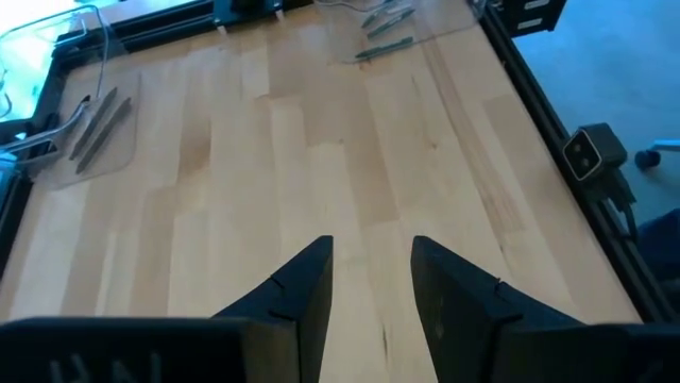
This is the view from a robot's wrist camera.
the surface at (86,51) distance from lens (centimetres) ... 64.8
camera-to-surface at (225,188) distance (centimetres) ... 45.8
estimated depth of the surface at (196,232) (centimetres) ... 43.5
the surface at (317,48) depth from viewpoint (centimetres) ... 55.4
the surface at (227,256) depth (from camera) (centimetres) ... 41.1
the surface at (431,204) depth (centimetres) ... 39.8
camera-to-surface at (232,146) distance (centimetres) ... 49.0
